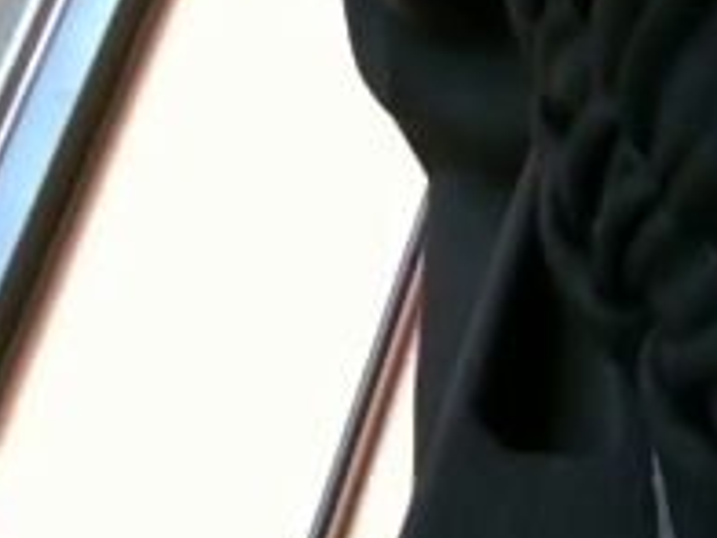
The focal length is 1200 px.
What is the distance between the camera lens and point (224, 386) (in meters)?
1.318

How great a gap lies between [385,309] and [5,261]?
16.47 inches

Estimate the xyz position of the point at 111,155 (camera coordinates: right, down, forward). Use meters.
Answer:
(-0.271, -0.133, 1.426)

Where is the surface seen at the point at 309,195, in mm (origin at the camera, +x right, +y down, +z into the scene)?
(-48, -82, 1333)

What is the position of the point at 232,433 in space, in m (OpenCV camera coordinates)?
(-0.121, 0.166, 1.303)

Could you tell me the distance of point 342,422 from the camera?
1.265 m

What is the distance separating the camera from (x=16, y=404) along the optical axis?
1394 millimetres

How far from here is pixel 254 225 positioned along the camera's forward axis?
1.347 meters

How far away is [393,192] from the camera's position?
1307 millimetres

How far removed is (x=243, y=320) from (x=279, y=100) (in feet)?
0.816

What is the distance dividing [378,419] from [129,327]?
0.993 feet

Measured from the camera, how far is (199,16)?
56.38 inches

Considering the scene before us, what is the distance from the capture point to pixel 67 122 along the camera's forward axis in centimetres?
139.4

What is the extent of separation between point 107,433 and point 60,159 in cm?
30.6

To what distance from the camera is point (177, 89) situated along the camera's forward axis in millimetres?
1419

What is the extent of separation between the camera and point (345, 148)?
133.2 cm
